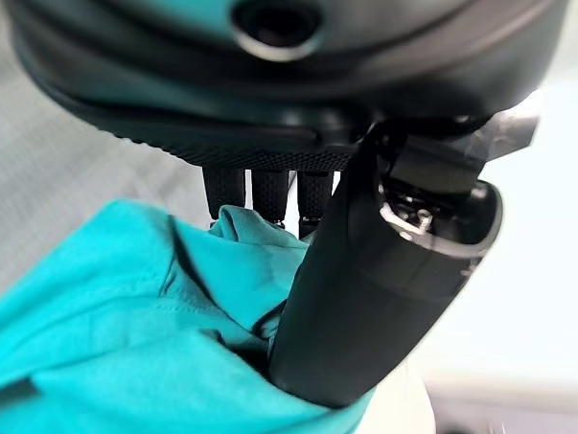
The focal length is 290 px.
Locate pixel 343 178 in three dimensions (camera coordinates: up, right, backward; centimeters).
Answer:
(1.0, 1.5, -7.8)

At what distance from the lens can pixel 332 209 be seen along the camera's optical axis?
8.1cm

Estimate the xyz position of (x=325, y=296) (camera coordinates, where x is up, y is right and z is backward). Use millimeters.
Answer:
(-23, 11, -84)

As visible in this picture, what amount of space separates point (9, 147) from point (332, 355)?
692mm

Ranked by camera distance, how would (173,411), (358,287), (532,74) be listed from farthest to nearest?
(173,411) → (358,287) → (532,74)

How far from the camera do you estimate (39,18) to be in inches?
2.02

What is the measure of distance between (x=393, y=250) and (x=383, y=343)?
0.03 meters

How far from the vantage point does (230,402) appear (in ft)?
0.33

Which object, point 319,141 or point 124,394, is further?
point 124,394

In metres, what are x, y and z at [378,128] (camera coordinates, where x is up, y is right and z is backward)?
(0.021, 0.022, -0.071)

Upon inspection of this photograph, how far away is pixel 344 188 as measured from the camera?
0.08 m

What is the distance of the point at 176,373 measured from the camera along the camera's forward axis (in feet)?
0.35

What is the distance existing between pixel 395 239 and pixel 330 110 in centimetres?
3.2

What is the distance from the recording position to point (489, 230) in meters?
0.07

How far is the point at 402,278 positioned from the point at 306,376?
0.180 ft

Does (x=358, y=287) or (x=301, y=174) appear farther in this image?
(x=301, y=174)

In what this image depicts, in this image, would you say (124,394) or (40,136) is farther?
(40,136)

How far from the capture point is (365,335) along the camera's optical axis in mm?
82

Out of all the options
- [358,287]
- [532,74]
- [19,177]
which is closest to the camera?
[532,74]

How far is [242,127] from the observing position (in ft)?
0.23

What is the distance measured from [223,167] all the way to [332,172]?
0.156 ft

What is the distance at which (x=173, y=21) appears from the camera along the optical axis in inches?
2.01
